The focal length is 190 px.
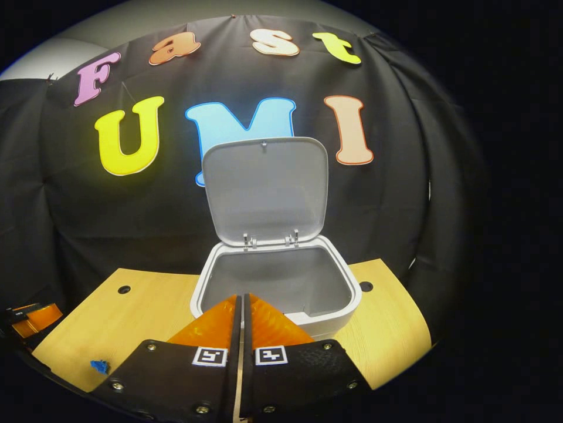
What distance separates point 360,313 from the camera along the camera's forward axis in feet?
1.332

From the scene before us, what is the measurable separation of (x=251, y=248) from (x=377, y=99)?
708 mm

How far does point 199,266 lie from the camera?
580 millimetres

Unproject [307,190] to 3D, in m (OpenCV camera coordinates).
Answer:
(0.040, -0.036, 0.286)

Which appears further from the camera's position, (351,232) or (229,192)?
(351,232)

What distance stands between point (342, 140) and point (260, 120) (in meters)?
0.263

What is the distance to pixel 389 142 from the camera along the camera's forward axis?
0.552 m

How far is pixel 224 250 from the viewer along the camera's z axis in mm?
293

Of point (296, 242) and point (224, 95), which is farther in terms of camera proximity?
point (224, 95)

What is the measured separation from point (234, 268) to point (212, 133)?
41.8 centimetres

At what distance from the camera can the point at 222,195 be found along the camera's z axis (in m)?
0.276

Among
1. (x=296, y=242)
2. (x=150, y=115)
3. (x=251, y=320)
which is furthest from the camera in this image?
(x=150, y=115)

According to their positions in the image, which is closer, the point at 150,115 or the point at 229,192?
the point at 229,192

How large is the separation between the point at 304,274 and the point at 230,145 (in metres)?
0.285

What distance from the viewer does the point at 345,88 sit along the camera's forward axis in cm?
47.9

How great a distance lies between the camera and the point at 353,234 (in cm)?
63.8

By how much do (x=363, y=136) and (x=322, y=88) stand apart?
0.723 ft

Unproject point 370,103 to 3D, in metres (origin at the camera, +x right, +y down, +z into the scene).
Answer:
(0.345, -0.426, 0.503)

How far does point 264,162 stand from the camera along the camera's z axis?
25.7 centimetres

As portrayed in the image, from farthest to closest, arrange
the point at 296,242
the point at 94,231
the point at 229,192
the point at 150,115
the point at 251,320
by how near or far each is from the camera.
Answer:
the point at 94,231 → the point at 150,115 → the point at 296,242 → the point at 229,192 → the point at 251,320

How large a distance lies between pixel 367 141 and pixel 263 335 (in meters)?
0.651

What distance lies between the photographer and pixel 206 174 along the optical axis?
0.828ft

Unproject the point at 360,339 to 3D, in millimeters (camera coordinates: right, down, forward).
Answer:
(216, 340, 322)
